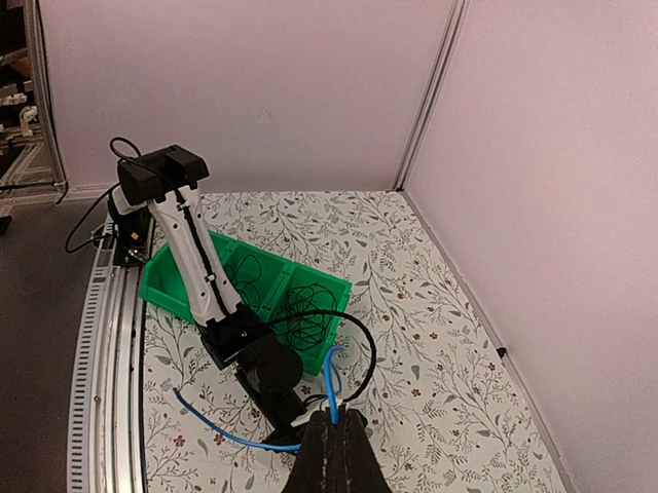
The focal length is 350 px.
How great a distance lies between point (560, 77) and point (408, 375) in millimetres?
643

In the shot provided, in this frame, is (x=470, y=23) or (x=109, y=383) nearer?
(x=109, y=383)

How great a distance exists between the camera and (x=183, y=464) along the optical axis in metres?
0.420

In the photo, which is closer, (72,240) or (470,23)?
(72,240)

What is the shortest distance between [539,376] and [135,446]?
2.484ft

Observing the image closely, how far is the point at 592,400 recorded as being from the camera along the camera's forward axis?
0.472m

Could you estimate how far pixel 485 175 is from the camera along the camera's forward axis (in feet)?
2.467

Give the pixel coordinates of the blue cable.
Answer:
(329, 375)

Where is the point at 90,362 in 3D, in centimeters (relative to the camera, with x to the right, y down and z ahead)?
(-42.1, 20.8, 49.2)

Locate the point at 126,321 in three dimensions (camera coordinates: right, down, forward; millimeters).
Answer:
(-381, 147, 570)

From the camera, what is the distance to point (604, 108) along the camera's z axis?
442mm

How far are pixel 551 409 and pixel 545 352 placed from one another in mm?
122

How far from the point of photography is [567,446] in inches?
19.93

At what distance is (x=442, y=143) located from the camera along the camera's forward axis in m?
0.897

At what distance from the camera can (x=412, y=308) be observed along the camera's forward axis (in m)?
0.736

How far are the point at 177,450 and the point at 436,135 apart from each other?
0.951 meters

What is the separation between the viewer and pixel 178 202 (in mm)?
387

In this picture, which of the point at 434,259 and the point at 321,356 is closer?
the point at 321,356
